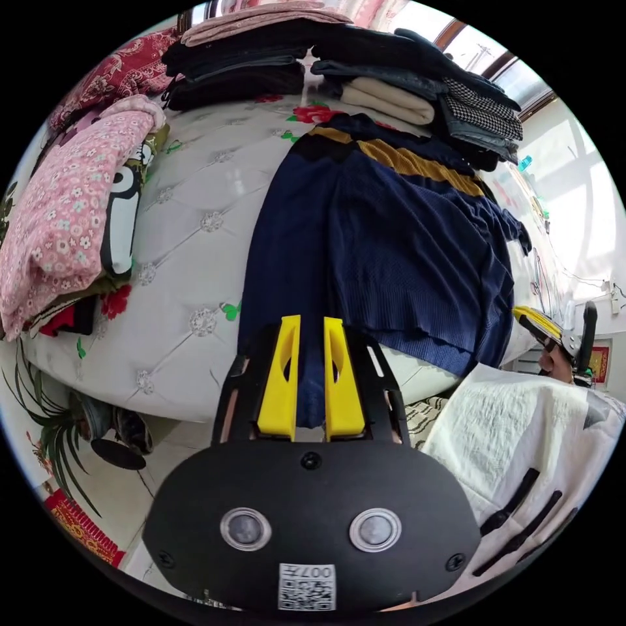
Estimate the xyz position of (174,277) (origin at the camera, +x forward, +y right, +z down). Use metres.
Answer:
(0.233, -0.219, -0.064)

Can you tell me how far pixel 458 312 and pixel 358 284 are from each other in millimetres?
215

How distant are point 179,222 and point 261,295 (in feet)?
0.695

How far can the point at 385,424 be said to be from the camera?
2.42 inches

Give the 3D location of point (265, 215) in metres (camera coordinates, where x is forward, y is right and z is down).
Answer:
(0.258, -0.078, -0.162)

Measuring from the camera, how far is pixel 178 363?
0.711 ft

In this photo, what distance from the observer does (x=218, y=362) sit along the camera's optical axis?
8.97 inches

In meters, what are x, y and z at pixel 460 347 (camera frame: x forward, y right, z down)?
(0.285, 0.279, 0.056)

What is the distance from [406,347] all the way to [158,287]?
40.5 cm

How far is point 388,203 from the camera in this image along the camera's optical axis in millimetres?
274

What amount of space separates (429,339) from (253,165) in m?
0.454

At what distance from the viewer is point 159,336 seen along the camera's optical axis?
8.53 inches

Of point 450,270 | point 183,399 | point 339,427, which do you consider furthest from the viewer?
point 450,270

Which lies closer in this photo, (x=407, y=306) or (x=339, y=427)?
(x=339, y=427)

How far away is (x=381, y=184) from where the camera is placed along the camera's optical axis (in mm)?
268

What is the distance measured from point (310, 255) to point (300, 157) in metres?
0.219

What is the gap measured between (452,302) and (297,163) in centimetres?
39.0

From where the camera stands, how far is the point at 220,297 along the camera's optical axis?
0.790 feet

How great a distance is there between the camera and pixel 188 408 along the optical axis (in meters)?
0.216

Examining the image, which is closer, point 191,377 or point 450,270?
point 191,377

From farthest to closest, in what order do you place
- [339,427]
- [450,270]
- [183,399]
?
[450,270]
[183,399]
[339,427]

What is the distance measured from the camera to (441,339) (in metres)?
0.276

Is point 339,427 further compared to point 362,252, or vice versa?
point 362,252
